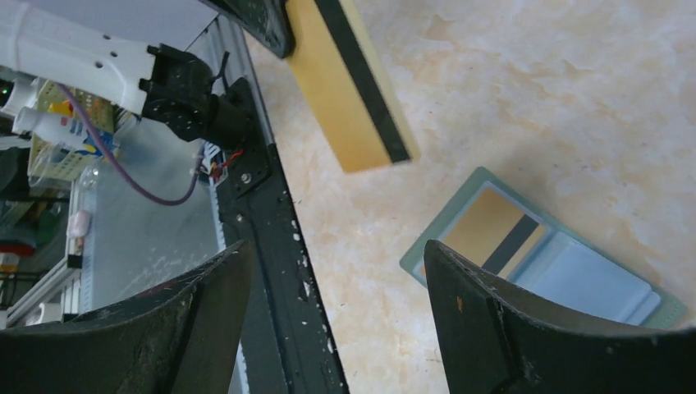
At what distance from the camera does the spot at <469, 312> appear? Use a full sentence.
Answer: Relative to the camera, the spot at <469, 312> sits at a depth of 9.7cm.
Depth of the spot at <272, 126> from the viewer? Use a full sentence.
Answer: The spot at <272, 126> has a depth from the camera of 49.5cm.
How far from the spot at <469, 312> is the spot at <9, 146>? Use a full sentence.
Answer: The straight-line distance between the spot at <9, 146> and the spot at <469, 312> is 308.0cm.
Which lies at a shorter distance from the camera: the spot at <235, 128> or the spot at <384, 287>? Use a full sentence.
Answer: Comparing how far the spot at <235, 128> and the spot at <384, 287> are from the camera, the nearer is the spot at <384, 287>.
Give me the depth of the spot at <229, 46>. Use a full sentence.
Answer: In camera coordinates, the spot at <229, 46> has a depth of 62.0cm.
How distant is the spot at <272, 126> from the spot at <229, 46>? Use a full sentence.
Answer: The actual distance between the spot at <229, 46> and the spot at <272, 126> is close to 23.3cm.
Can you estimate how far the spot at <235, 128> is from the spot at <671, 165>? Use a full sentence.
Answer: The spot at <671, 165> and the spot at <235, 128> sit about 45.2cm from each other.
